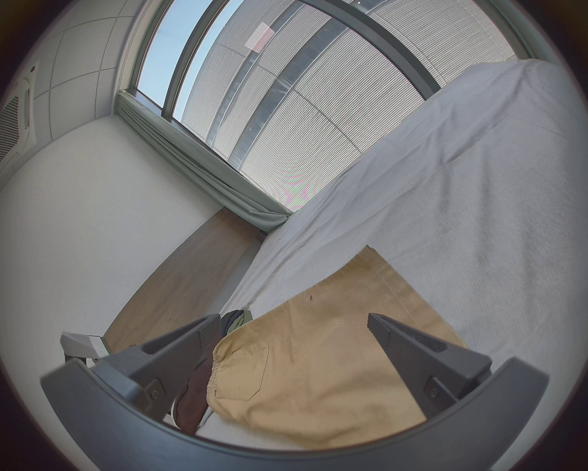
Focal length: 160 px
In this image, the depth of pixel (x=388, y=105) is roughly 70.1 centimetres.
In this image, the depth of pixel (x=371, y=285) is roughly 20.9 centimetres.
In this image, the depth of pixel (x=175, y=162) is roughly 112.0 centimetres.
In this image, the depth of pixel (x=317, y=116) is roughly 88.8 centimetres.
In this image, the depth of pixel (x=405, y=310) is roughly 14.2 centimetres.
